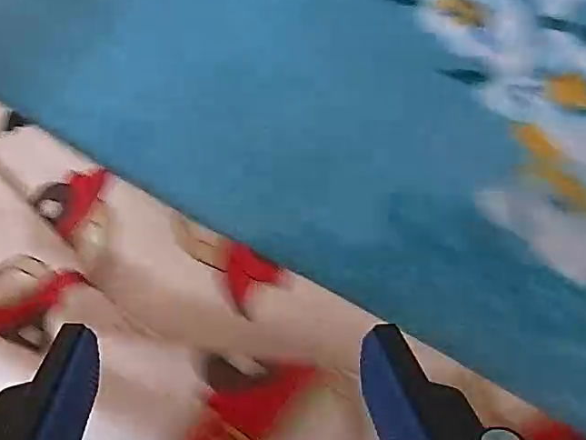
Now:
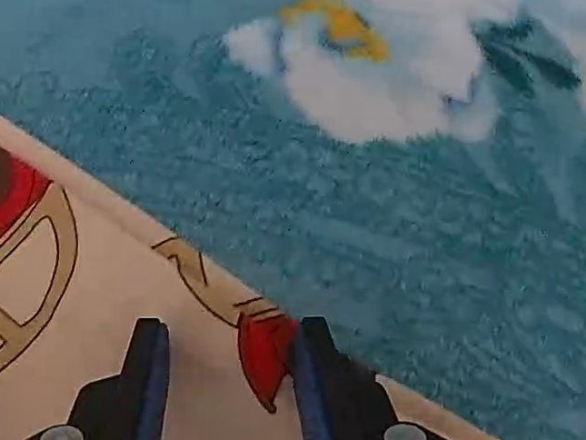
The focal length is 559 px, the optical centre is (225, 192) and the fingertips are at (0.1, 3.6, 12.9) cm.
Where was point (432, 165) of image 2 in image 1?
out of view
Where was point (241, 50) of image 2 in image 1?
[488, 209]
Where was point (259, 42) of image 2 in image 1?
[501, 201]
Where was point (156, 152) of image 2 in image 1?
[437, 299]
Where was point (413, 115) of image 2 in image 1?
out of view
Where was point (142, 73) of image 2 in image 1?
[412, 231]
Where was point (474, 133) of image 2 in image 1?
out of view
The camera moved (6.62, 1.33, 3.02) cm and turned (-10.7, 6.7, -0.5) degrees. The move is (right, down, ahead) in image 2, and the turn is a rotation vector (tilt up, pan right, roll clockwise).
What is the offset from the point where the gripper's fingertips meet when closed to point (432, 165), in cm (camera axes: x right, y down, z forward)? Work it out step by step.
In image 1: out of view, so can't triangulate
Depth by eye ≈ 13.5 cm
Right of the camera ≈ 5.3 cm
Down from the camera ≈ -0.7 cm
From the fingertips = (right, down, depth) - fingertips = (5.3, -0.7, 13.5) - (0.1, 3.6, 12.9) = (5.2, -4.3, 0.6) cm
If I closed now, would that point be between the fingertips? no
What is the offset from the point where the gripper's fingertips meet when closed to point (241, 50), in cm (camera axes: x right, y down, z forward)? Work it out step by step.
In image 1: (488, 209)
Lens distortion: too large to triangulate
Depth by eye ≈ 15.7 cm
Right of the camera = (x - centre x) · depth / focal length = (241 - 225) · 15.7 / 559 = 0.4 cm
Down from the camera = (y - centre y) · depth / focal length = (50 - 192) · 15.7 / 559 = -4.0 cm
From the fingertips = (right, down, depth) - fingertips = (0.4, -4.0, 15.7) - (0.1, 3.6, 12.9) = (0.3, -7.6, 2.8) cm
If I closed now, would that point be between the fingertips? no
